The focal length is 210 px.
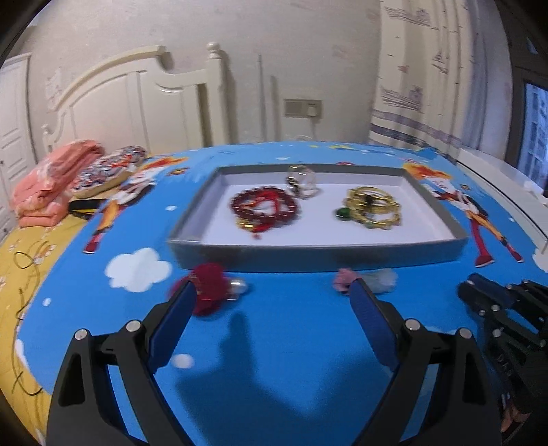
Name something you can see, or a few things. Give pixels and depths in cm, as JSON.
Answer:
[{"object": "tray", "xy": [318, 256], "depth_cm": 16.0}, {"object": "red hair clip", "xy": [210, 292], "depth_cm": 13.9}, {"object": "pink knot", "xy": [344, 279], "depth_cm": 14.9}, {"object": "patterned cushion", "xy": [109, 169], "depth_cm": 57.7}, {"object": "white headboard", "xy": [144, 106], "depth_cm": 79.3}]

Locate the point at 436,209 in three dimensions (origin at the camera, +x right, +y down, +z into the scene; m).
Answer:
(0.204, -0.020, 0.207)

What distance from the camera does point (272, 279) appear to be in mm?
172

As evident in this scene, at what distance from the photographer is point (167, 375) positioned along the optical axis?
102 mm

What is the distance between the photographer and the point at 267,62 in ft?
2.430

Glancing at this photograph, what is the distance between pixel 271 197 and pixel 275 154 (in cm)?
21.6

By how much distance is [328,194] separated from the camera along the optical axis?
27.6 cm

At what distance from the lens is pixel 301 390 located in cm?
9.8

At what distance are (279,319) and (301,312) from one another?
1.7 cm

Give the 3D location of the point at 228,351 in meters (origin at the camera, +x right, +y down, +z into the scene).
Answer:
(-0.030, 0.084, 0.121)

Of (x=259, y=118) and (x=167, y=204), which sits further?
(x=259, y=118)

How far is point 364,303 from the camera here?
9.1 cm

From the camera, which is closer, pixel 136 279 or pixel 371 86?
pixel 136 279

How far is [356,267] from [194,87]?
97.9cm

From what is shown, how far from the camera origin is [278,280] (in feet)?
0.558

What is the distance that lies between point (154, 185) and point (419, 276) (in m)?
0.417

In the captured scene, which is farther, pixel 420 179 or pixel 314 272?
pixel 420 179

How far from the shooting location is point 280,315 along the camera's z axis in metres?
0.144
